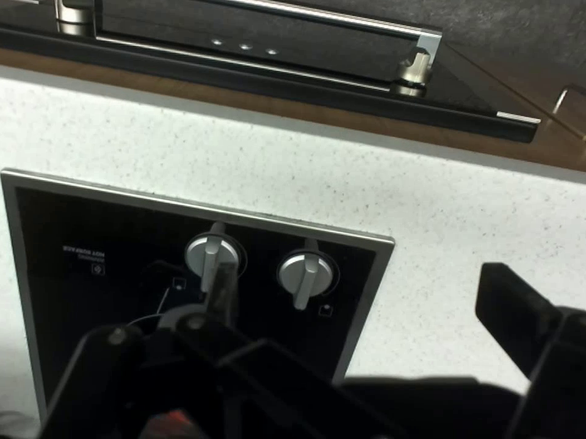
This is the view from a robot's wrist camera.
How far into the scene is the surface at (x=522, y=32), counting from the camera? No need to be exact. approx. 1.01 meters
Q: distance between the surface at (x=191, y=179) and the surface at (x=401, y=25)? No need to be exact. approx. 0.34 meters
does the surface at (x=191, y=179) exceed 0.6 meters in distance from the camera no
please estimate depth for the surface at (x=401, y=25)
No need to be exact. approx. 0.53 meters
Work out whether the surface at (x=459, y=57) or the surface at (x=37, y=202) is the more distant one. the surface at (x=459, y=57)
